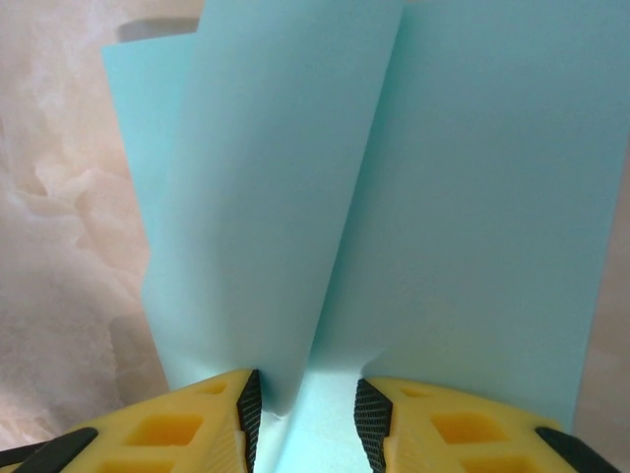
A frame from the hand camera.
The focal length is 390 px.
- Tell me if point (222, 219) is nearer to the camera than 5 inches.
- yes
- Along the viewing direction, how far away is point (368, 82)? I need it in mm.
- about 65 millimetres
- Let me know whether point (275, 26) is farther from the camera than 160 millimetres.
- no
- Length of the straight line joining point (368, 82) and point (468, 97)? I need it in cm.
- about 1.6 centimetres
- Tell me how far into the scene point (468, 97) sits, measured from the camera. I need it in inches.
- about 2.4 inches
